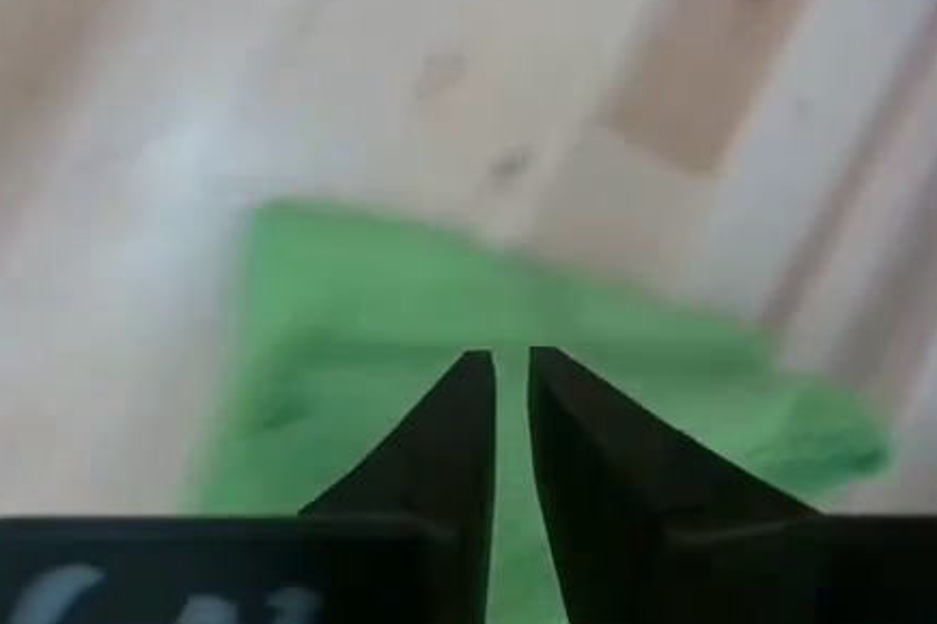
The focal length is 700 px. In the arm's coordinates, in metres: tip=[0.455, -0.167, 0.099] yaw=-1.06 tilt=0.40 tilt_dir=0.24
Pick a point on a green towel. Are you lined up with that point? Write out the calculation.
Green towel: at (375, 293)
Going straight down, the gripper lands at: (440, 338)
Gap right in the picture ≈ -0.018 m
Gap up in the picture ≈ 0.012 m
Picture right, in the arm's axes = (cos(yaw), sin(yaw)) = (cos(-1.06), sin(-1.06)) = (0.489, -0.872)
Picture up, in the arm's axes = (-sin(yaw), cos(yaw)) = (0.872, 0.489)
Move = gap right · picture right + gap up · picture up = -0.018 · (0.489, -0.872) + 0.012 · (0.872, 0.489) = (0.002, 0.022) m
New position = tip + move = (0.455, -0.167) + (0.002, 0.022) = (0.457, -0.145) m
Distance to move = √(0.002² + 0.022²) = 0.022 m
Lined up (within 0.02 m)? 0.022 ≥ 0.02, so no
